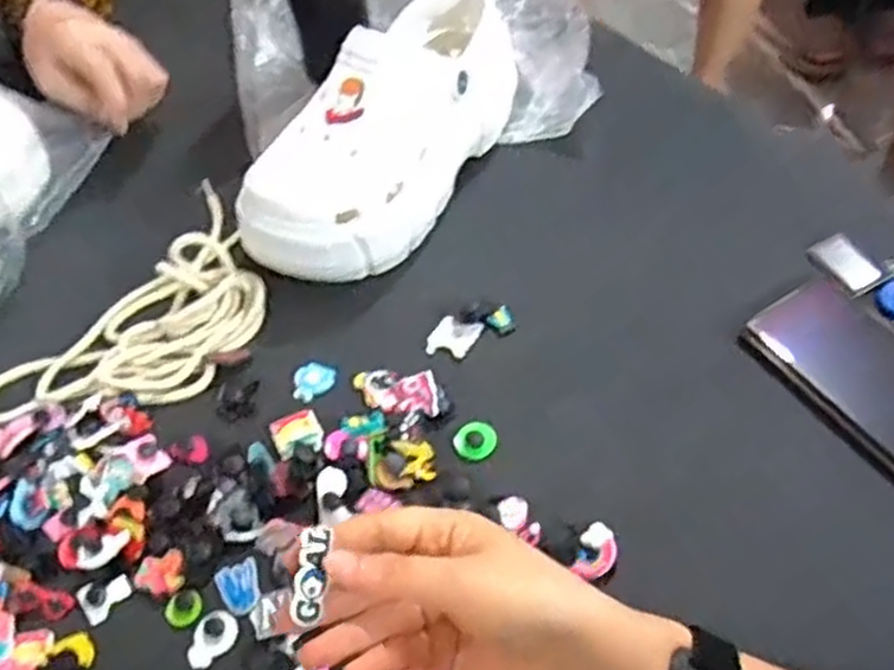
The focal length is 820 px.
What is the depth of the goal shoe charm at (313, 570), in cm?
33.4
